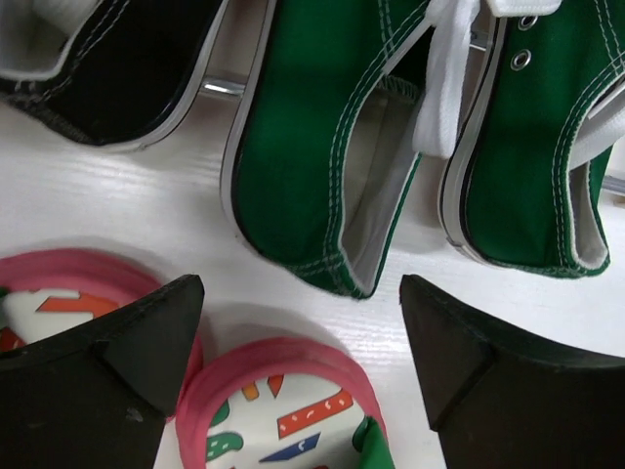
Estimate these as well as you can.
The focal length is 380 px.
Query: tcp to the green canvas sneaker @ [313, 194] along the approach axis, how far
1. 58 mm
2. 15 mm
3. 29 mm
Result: 2
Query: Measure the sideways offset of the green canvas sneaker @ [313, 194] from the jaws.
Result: 5 mm to the right.
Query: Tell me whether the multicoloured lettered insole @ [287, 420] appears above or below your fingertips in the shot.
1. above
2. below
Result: 2
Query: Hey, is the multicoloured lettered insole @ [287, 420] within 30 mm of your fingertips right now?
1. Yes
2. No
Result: 2
